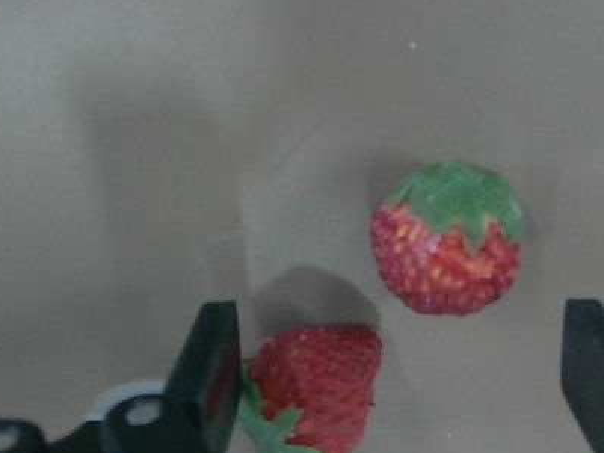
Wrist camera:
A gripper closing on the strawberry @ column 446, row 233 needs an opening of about 1.2 in.
